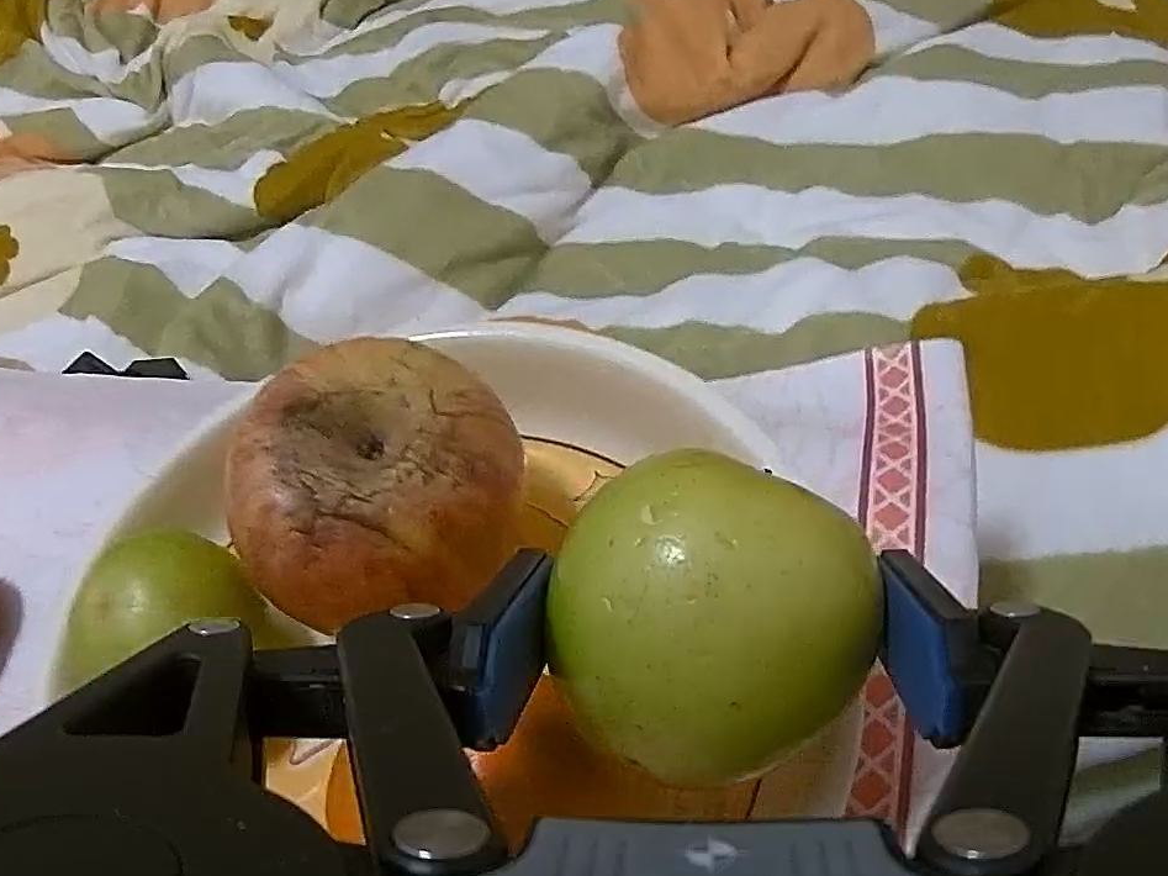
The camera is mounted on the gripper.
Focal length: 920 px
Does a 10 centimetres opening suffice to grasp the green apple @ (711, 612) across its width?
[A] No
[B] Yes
[B]
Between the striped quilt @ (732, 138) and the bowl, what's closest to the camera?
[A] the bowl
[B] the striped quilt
[A]
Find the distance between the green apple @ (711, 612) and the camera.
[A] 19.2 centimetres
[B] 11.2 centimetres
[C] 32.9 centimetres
[B]
